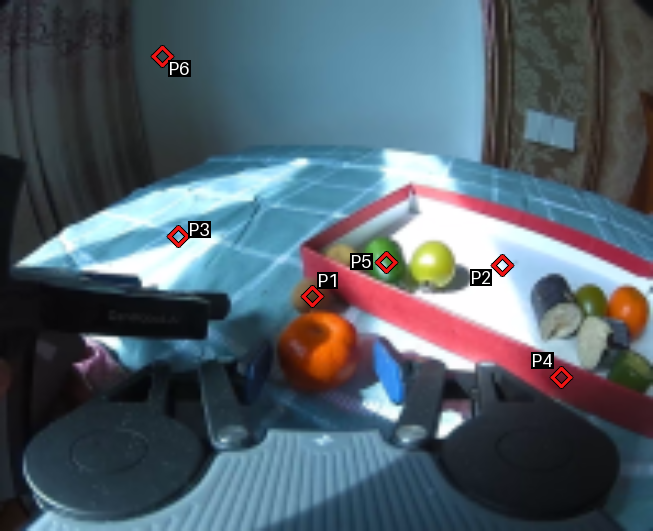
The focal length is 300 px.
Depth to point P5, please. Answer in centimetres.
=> 21 centimeters
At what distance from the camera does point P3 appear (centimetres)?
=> 34 centimeters
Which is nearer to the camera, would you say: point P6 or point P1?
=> point P1
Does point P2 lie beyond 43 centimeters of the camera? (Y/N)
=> N
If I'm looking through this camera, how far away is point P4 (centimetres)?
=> 12 centimeters
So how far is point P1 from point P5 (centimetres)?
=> 6 centimeters
